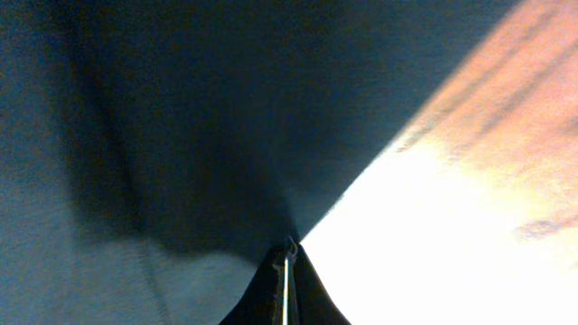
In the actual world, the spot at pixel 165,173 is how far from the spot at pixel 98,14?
I'd say 4.6 cm.
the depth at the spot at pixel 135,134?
The depth is 8.7 cm.
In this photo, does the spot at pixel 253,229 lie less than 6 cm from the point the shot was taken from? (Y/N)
N
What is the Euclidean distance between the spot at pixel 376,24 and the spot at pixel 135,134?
I get 7.5 cm.
